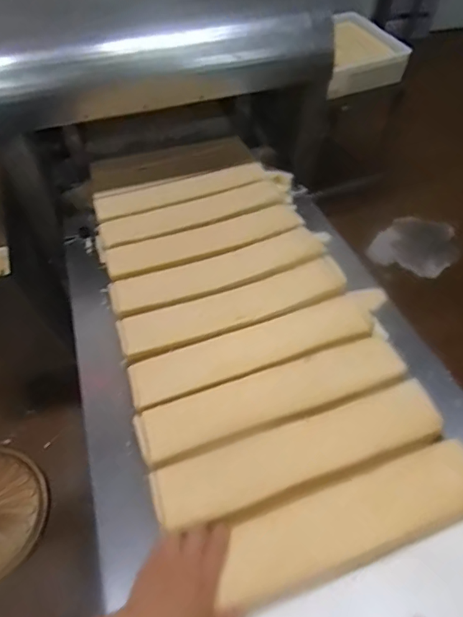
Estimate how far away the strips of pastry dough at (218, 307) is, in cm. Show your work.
Edge pixels: (121, 342), (342, 274)
Real size ≈ 37.8 cm
Size in pixels = √((342 - 121)² + (342 - 274)²) = 231 px
Focal length ≈ 450 px
Depth = focal length · real size / size in pixels = 450 · 37.8 / 231 = 73.6 cm
